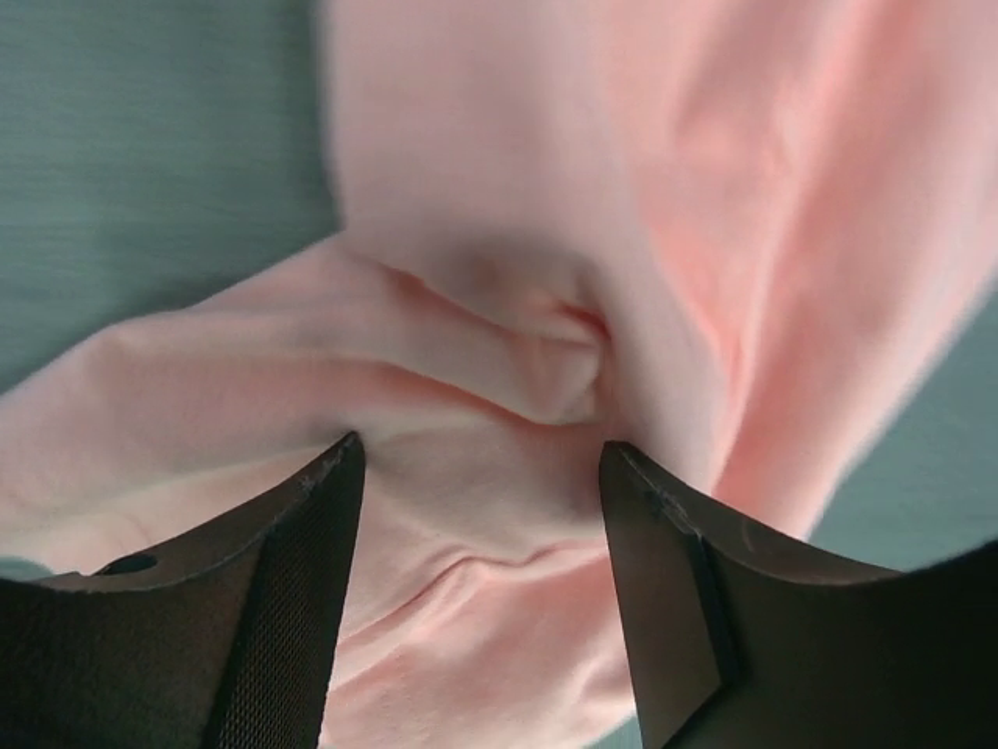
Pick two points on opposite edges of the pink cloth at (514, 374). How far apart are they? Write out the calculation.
Actual size ~ 21.6 cm
Edge pixels: (38, 374), (925, 374)
Size in pixels = 925 - 38 = 887 px
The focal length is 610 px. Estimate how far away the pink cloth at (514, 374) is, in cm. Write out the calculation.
Distance = focal length * actual size / size in pixels = 610 * 21.6 / 887 = 14.9 cm
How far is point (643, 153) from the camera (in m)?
0.131
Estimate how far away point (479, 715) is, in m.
0.178
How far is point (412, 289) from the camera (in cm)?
13.4
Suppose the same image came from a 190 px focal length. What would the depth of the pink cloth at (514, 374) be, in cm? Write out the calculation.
Distance = focal length * actual size / size in pixels = 190 * 21.6 / 887 = 4.6 cm
